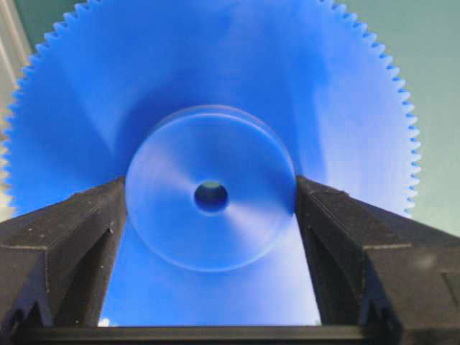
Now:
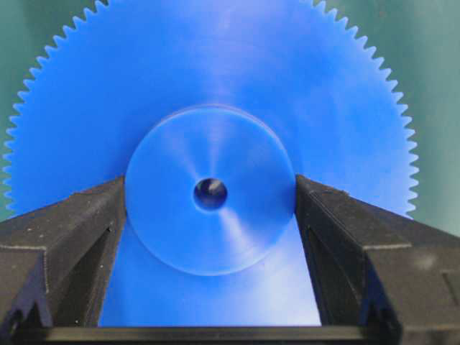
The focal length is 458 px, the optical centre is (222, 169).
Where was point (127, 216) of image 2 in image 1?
moved
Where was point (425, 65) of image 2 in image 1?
out of view
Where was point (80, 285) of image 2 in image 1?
on the gripper
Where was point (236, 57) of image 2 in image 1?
out of view
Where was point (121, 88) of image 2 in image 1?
out of view
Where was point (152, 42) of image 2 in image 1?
out of view
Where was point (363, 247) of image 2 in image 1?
on the gripper
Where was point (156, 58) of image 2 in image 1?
out of view
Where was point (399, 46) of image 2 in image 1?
out of view
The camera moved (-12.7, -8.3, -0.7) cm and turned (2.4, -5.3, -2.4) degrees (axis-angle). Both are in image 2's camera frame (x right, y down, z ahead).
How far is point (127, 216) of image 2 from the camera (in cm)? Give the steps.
In image 1: it moved, so can't triangulate
Estimated depth ≈ 16.6 cm
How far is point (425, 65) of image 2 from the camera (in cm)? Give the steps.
In image 1: out of view, so can't triangulate
Estimated depth ≈ 21.2 cm
